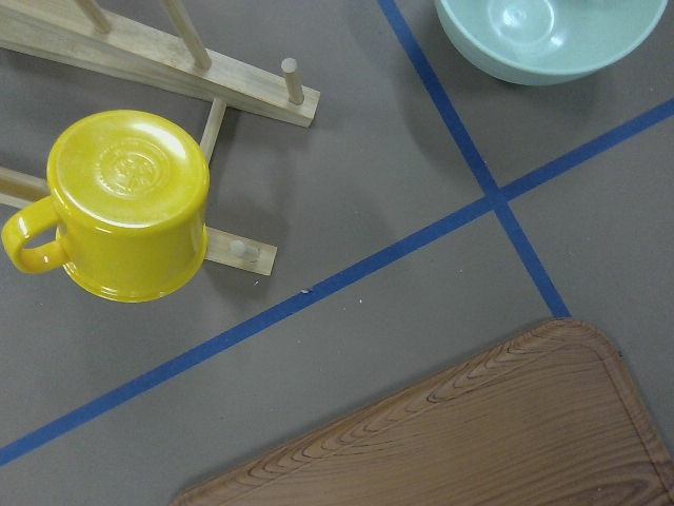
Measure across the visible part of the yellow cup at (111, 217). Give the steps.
Real size ~ 9.4 cm
Edges: (88, 290), (146, 112)
Size in pixels = sqrt((146 - 88)**2 + (290 - 112)**2) = 187 px
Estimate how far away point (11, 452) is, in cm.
30.1
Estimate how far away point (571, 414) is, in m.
0.285
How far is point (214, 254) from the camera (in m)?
0.290
